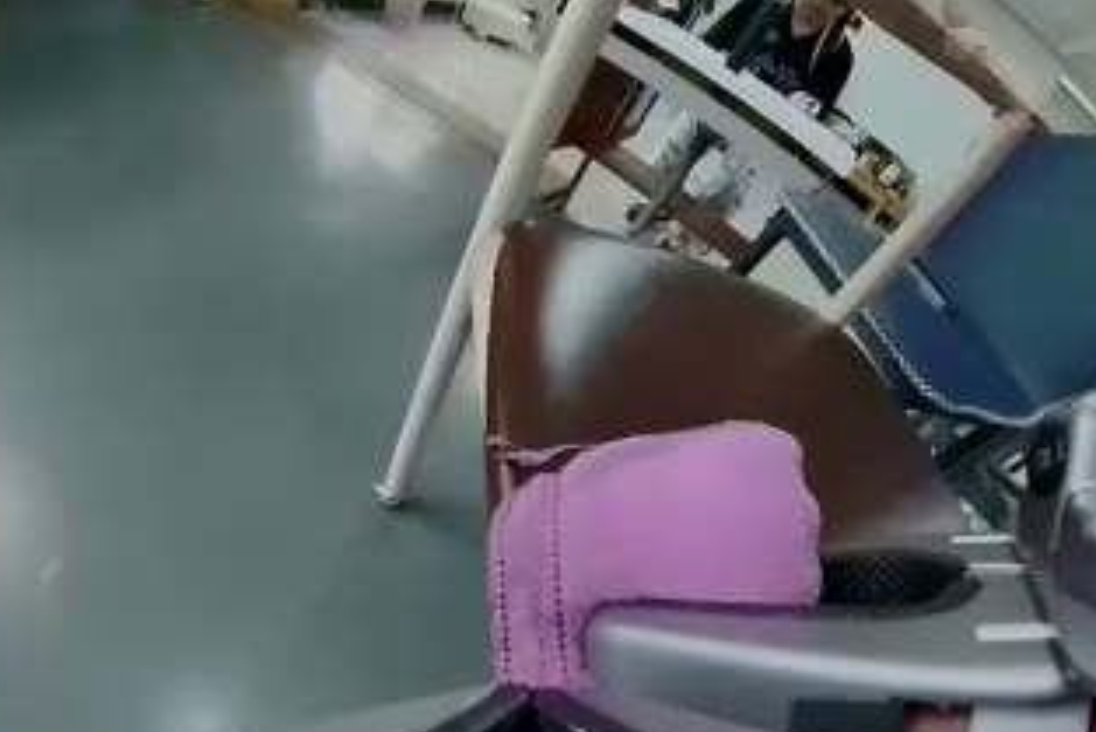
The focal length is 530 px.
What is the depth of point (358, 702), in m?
0.490
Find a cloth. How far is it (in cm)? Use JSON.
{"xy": [709, 516], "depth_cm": 12.9}
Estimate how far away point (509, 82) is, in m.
2.485
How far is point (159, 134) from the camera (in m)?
0.902
